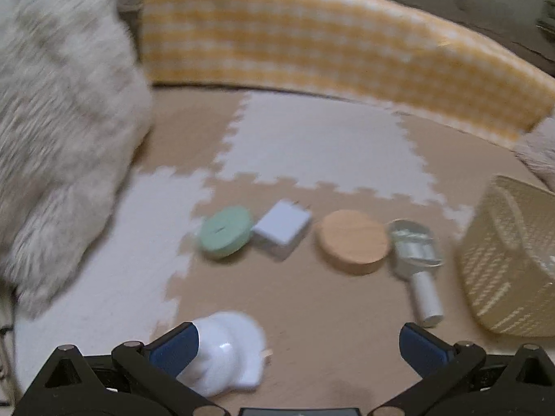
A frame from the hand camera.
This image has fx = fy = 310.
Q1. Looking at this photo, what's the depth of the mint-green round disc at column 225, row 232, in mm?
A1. Somewhere near 248 mm.

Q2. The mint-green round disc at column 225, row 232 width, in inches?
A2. Close to 2.0 in.

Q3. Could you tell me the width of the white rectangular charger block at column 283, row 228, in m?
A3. Somewhere near 0.040 m.

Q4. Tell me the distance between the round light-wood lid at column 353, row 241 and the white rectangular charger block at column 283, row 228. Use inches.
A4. 2.5 in or so.

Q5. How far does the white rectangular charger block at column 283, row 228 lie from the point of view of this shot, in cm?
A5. Maybe 26.0 cm.

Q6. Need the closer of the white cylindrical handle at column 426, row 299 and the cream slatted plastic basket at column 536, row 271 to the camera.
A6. The cream slatted plastic basket is in front.

